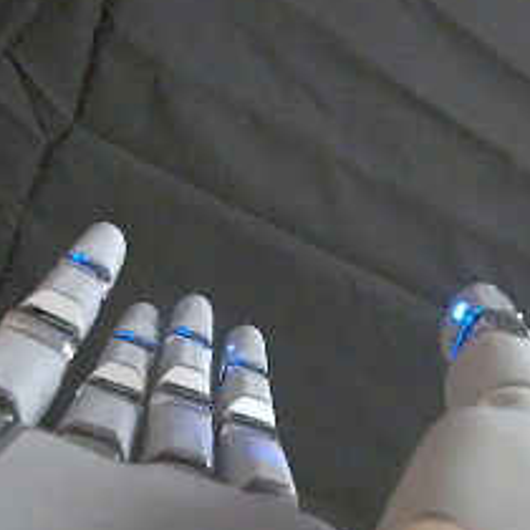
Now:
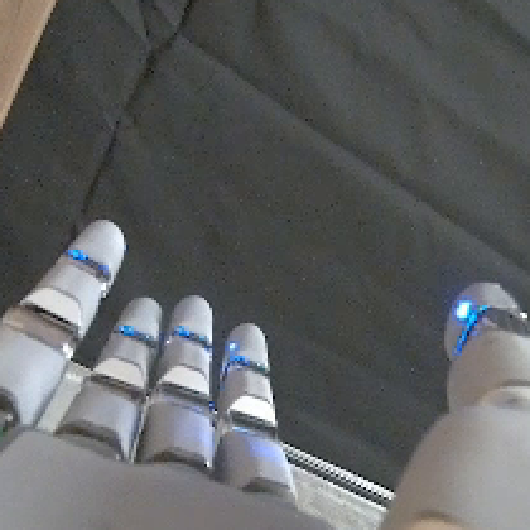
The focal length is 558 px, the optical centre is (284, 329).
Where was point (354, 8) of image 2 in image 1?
[251, 84]
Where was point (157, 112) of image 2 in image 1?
[61, 204]
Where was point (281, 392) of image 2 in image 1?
hidden
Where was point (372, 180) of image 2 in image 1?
[290, 245]
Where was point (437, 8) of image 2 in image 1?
[333, 77]
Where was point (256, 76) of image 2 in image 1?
[160, 158]
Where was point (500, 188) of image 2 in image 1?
[416, 237]
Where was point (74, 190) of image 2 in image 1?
out of view
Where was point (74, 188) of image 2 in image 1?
out of view
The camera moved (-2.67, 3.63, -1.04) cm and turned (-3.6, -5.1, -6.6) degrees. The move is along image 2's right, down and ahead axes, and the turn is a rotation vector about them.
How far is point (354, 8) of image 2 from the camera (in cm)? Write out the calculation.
Match in image 1: (251, 84)
Lens distortion: small, but non-square pixels can throw off triangulation
Depth by eye ≈ 60.3 cm
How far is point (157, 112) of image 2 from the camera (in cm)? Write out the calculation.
Match in image 1: (61, 204)
Lens distortion: small, but non-square pixels can throw off triangulation
Depth by eye ≈ 60.8 cm
